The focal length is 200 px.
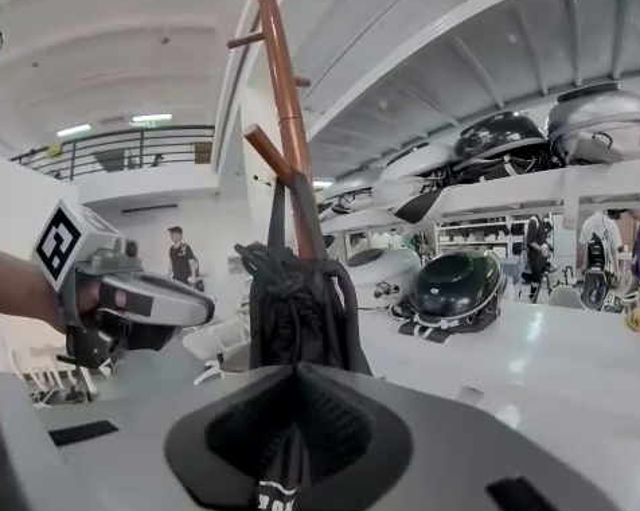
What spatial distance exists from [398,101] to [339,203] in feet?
1.579

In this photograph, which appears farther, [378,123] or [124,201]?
[124,201]

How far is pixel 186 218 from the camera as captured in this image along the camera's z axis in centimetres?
381.1

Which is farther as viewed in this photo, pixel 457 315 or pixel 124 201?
pixel 124 201

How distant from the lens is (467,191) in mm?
405

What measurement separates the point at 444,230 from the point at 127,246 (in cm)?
582.0

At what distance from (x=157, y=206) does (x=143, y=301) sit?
478.9 cm

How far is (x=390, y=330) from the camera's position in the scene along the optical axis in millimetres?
729

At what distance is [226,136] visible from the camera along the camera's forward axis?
88.72 inches

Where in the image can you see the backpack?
[299, 300]

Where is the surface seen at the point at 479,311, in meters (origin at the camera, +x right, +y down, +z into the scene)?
(0.545, 0.181, 0.600)

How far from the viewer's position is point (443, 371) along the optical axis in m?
0.449

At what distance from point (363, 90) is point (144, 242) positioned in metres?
4.655

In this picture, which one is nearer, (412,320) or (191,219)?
(412,320)

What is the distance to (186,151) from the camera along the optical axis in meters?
3.386

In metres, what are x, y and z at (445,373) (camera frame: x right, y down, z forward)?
(0.328, 0.293, 0.442)

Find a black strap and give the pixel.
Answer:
(276, 502)

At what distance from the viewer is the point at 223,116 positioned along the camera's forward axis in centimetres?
202.8

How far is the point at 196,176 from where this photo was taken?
11.323 feet
